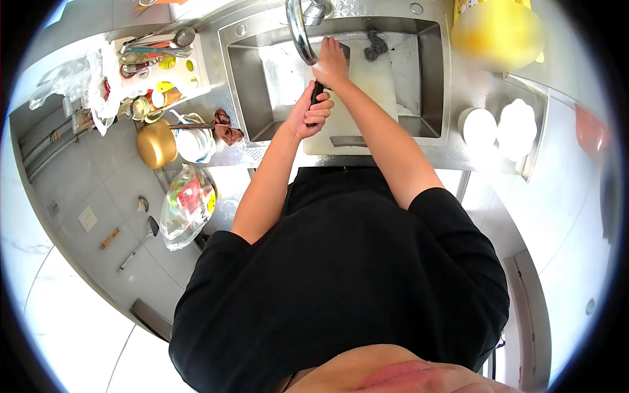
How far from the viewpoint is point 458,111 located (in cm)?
43.8

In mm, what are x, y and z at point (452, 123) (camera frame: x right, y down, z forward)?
(432, -205, 458)

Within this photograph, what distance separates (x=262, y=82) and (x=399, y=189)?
67.3 cm

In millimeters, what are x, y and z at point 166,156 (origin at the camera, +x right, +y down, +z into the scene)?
(-629, -162, 735)

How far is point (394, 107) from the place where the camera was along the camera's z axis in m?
0.528

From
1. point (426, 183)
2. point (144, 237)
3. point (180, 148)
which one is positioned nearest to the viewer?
point (426, 183)

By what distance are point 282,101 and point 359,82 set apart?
0.317 meters

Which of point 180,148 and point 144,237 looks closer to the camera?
point 180,148

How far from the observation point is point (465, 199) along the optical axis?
928.0 centimetres

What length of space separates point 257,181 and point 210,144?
15.40 inches

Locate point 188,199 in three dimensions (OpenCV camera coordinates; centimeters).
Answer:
(-48.0, 2.6, 71.9)

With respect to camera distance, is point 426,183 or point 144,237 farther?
point 144,237

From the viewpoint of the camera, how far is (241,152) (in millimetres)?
715

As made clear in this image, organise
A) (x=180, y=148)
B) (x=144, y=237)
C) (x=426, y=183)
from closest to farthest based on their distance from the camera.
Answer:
(x=426, y=183) < (x=180, y=148) < (x=144, y=237)

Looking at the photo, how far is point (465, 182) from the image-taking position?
1.229 meters

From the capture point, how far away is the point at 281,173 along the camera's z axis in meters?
0.435

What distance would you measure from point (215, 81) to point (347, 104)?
18.15 inches

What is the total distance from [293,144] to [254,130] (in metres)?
0.416

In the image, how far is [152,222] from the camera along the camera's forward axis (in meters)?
0.811

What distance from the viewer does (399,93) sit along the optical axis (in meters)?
0.656

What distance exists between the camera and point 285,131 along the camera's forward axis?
446 mm

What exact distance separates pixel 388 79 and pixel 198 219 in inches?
36.26
